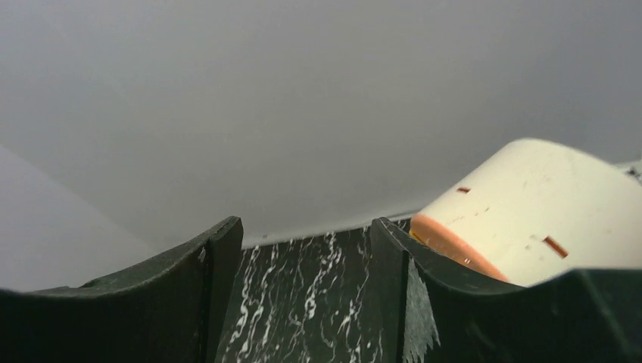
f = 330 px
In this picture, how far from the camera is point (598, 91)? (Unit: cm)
Point (598, 91) sits about 48 centimetres away.
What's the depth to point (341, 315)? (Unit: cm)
Point (341, 315) sits about 62 centimetres away.
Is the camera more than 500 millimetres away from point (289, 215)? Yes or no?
yes
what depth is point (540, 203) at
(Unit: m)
That's 0.33 metres.
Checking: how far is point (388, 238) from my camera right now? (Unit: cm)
Approximately 11 centimetres.
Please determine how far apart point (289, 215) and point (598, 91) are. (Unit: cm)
It's about 62 centimetres.
